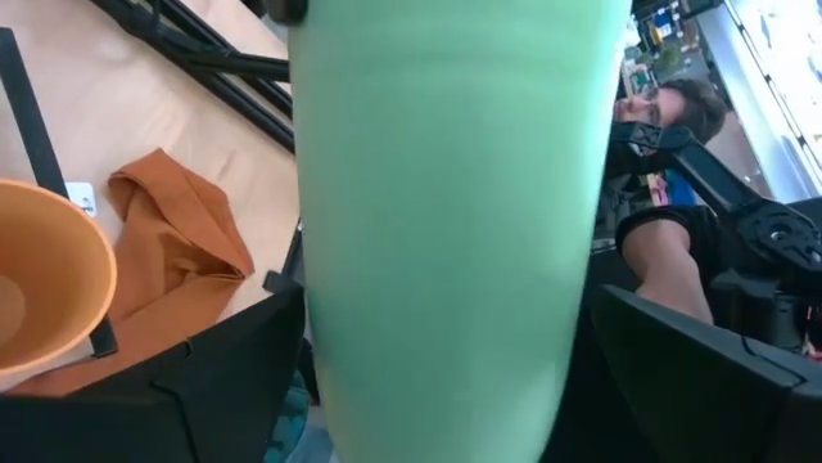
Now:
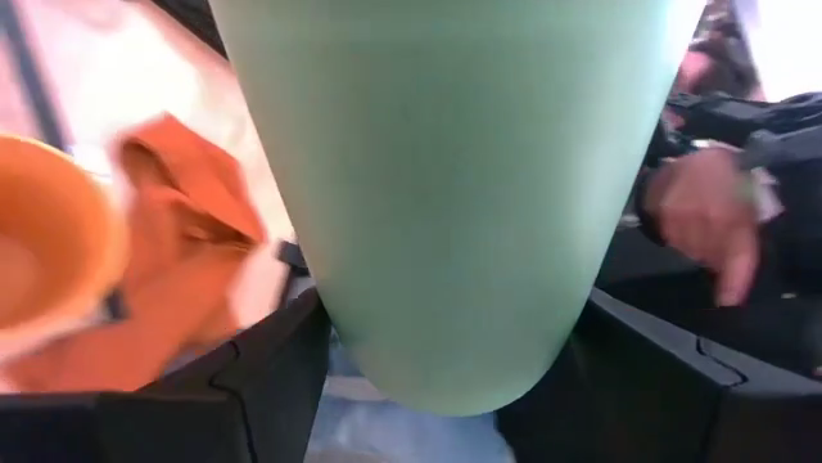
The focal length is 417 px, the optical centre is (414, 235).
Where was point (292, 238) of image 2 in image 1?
[281, 268]
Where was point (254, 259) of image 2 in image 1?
[243, 289]
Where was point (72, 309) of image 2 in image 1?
[61, 345]
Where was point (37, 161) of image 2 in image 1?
[31, 203]
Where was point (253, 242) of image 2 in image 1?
[242, 273]
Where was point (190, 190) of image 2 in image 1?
[179, 223]
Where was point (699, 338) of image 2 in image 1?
on the gripper
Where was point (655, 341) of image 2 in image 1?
on the gripper
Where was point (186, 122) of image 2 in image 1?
[176, 157]
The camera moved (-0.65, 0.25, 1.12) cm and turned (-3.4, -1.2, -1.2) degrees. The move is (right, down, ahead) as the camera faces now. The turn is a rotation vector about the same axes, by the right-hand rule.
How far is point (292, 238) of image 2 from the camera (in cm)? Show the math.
Same point in image 1: (281, 268)
Lens distortion: small
With the camera's turn undone = (281, 268) rotated by (3.4, 1.2, 1.2) degrees = (291, 240)
Shift in y = 240 − 238 = 2 px, too small to triangulate
Depth by eye ≈ 54.0 cm
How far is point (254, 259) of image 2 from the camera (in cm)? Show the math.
Same point in image 1: (243, 289)
Lens distortion: small
With the camera's turn undone = (243, 289) rotated by (3.4, 1.2, 1.2) degrees = (253, 260)
Shift in x = 253 − 254 = -1 px, too small to triangulate
Depth by eye ≈ 48.9 cm
